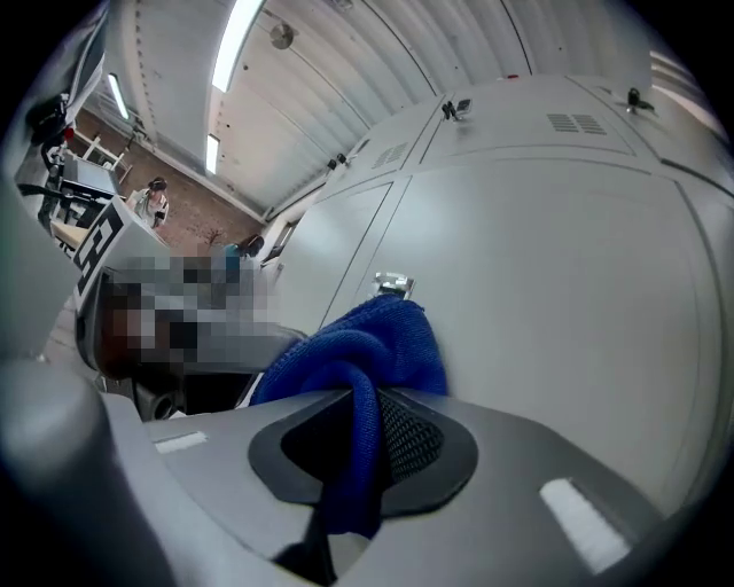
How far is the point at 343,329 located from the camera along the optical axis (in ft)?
0.351

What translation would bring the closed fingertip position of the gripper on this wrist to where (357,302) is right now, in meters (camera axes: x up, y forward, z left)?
(0.047, 0.053, 0.003)

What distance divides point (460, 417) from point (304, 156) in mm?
2820

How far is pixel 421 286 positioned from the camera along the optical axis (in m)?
0.125

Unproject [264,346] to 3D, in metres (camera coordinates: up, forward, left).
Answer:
(-0.029, 0.086, 0.057)

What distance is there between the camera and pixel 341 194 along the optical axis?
312 millimetres

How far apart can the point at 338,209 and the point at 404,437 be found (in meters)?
0.314

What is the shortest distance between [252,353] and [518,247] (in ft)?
0.567

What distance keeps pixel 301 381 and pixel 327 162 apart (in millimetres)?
2600

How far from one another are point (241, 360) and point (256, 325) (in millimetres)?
21

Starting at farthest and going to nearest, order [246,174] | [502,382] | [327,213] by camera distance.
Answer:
1. [246,174]
2. [327,213]
3. [502,382]

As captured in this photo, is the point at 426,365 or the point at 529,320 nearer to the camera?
the point at 529,320

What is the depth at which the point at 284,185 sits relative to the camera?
2.654 metres

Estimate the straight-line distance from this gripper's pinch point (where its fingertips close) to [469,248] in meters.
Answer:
0.119

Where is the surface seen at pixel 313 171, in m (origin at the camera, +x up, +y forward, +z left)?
(1.806, 2.149, 0.785)

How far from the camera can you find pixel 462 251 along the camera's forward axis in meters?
0.115

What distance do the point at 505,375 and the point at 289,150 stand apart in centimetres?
291.6

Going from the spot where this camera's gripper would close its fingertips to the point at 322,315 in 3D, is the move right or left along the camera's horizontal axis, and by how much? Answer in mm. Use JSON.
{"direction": "left", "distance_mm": 42}

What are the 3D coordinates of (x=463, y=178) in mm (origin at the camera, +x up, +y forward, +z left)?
(117, 141, -96)

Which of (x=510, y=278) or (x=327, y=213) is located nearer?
(x=510, y=278)

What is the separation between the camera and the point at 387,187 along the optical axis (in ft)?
0.713

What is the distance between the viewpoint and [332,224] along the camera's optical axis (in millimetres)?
271

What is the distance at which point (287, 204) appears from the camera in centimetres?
299.6

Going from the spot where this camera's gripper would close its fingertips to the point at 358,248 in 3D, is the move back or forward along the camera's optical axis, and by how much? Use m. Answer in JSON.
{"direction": "forward", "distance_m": 0.089}

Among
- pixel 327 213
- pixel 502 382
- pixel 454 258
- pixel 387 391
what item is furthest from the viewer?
pixel 327 213

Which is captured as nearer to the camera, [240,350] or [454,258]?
[240,350]

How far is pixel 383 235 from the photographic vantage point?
17.7 cm
